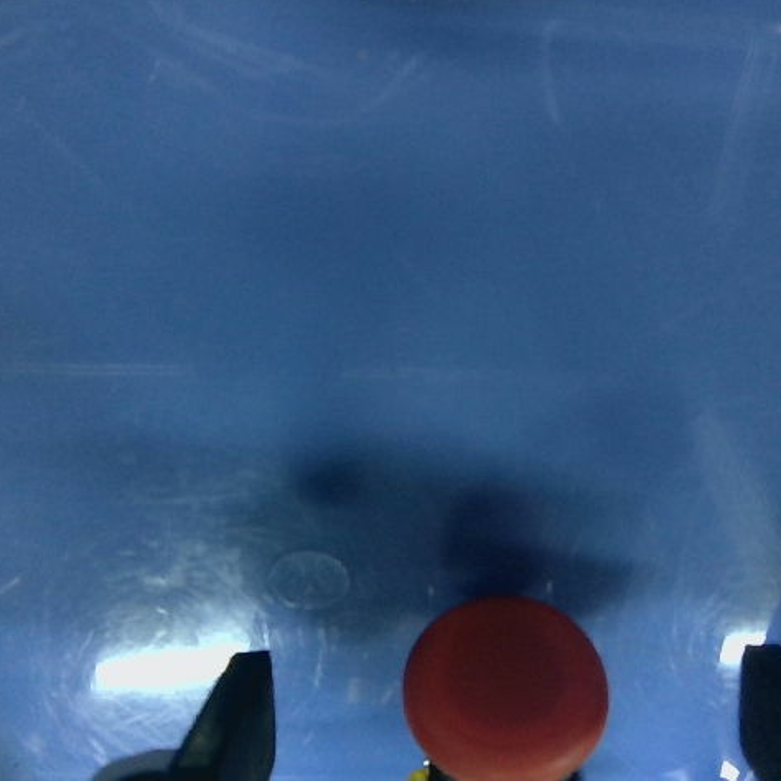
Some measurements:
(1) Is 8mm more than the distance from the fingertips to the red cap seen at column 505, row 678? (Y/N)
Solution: N
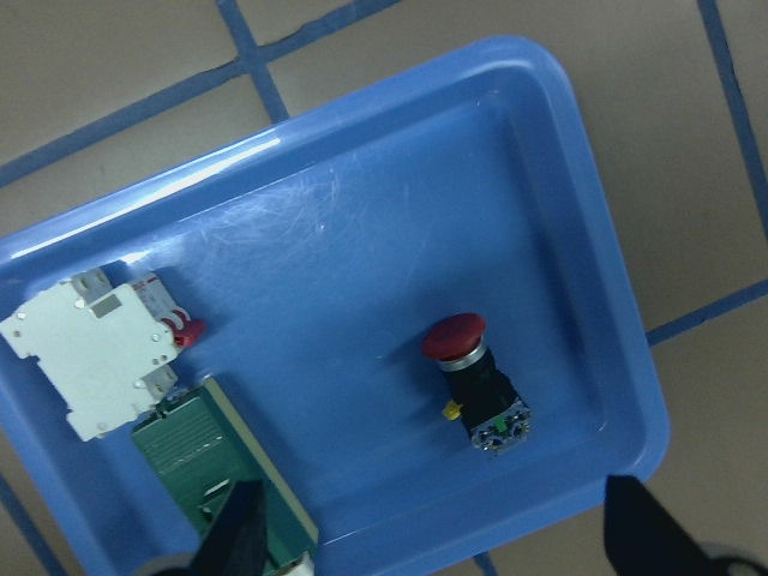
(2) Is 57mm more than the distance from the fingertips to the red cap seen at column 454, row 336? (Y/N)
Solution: N
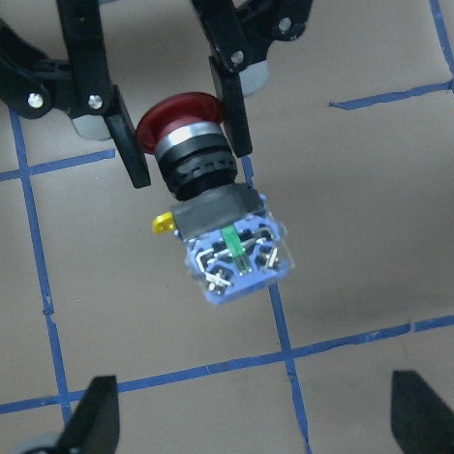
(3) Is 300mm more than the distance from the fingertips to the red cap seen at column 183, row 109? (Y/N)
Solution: Y
